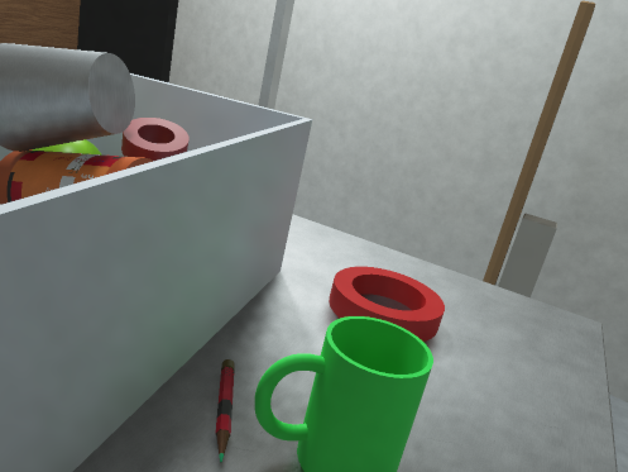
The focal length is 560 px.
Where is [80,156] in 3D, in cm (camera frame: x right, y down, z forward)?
(-19.1, -6.5, 44.6)

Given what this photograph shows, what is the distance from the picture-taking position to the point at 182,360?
420 mm

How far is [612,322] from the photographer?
239.2 cm

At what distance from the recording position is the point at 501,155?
98.79 inches

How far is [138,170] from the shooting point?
0.940 feet

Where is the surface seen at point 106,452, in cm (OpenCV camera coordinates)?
(-12.3, 12.8, 32.9)

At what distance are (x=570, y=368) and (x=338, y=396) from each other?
0.332 meters

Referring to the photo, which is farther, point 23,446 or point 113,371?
point 113,371

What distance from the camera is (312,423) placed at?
1.127 ft

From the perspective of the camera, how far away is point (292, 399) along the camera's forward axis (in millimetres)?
416

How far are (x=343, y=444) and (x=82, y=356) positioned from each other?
0.155 meters

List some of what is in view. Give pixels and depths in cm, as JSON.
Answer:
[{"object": "mug", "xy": [353, 405], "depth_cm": 32.0}, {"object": "pencil", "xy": [225, 406], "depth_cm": 37.7}]

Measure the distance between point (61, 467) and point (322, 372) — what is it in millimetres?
152

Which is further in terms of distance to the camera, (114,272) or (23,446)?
(114,272)

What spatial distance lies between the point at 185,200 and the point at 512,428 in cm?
30.5

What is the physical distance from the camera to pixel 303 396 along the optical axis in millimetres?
422

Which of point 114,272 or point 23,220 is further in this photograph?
point 114,272

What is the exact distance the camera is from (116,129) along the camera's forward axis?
0.439 m
